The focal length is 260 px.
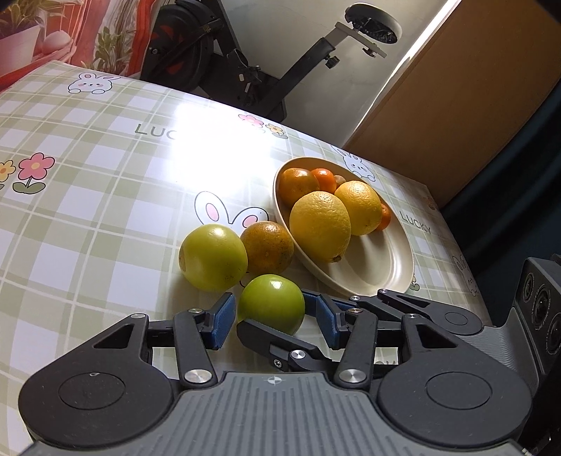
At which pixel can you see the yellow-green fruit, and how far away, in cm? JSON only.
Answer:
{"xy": [213, 257], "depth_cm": 15.6}

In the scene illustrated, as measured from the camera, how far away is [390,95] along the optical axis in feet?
1.60

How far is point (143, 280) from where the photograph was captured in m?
0.16

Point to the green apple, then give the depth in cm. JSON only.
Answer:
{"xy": [271, 303], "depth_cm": 13.6}

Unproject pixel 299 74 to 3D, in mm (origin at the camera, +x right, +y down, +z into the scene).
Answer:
(83, -566, 786)

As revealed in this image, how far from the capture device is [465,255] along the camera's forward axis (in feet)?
1.73

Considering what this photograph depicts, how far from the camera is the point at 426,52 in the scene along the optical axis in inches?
15.28

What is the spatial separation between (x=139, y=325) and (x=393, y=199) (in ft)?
1.42

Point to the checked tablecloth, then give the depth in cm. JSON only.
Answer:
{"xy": [88, 210], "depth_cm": 16.6}

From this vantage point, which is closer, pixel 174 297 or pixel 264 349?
pixel 264 349

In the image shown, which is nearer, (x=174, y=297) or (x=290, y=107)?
(x=174, y=297)

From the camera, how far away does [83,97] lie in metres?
0.23

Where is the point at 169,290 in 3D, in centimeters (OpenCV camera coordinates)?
(-7.3, 3.7, 16.7)

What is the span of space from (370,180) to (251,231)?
0.990ft

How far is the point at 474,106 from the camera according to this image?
41.2cm

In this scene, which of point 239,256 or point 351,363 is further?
point 239,256

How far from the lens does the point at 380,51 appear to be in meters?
0.64

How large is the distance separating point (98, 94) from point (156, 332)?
33.0cm

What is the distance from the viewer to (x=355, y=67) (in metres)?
0.98

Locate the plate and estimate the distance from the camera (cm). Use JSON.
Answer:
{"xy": [386, 267], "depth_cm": 28.4}

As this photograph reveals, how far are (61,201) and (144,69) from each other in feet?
3.56
